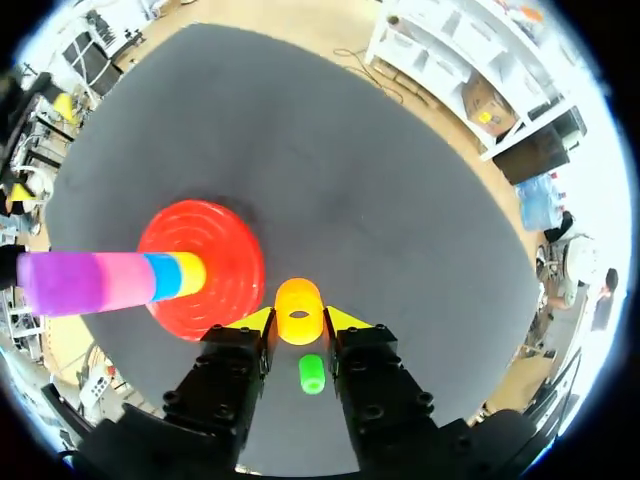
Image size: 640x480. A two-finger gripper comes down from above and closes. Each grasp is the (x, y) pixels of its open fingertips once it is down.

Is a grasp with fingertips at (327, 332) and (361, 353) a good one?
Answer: No

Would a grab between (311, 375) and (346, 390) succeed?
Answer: No

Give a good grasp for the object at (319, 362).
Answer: [[290, 373], [332, 368]]

